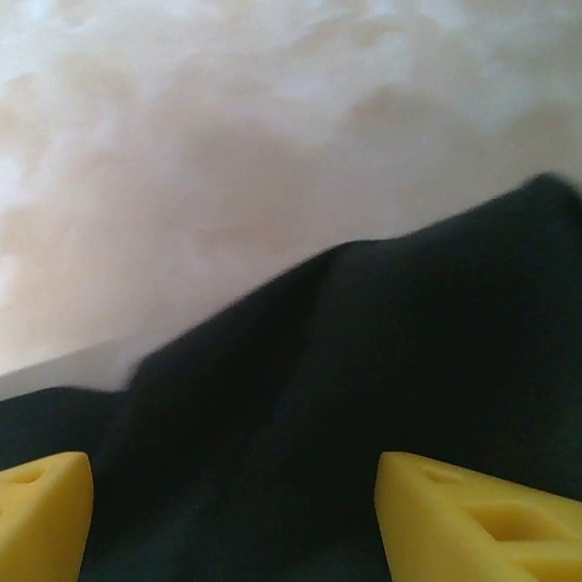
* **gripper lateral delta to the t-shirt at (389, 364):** Right by 1.4 inches
